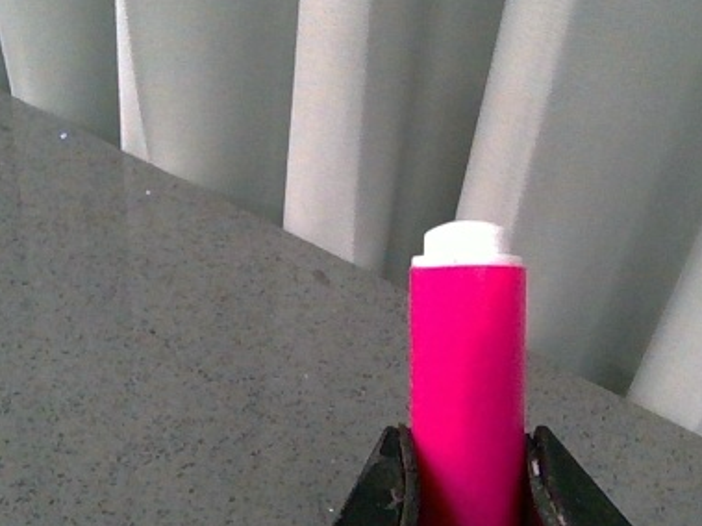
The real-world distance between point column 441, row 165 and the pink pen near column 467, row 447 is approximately 0.372 meters.
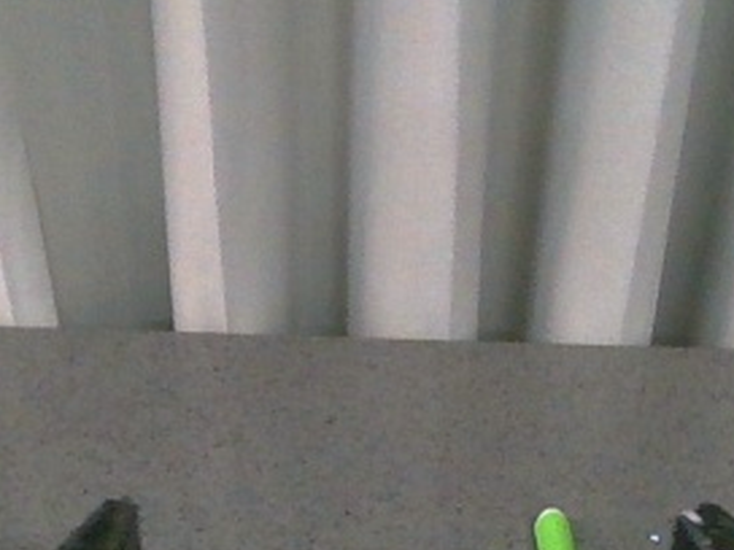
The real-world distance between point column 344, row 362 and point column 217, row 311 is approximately 0.084 meters.
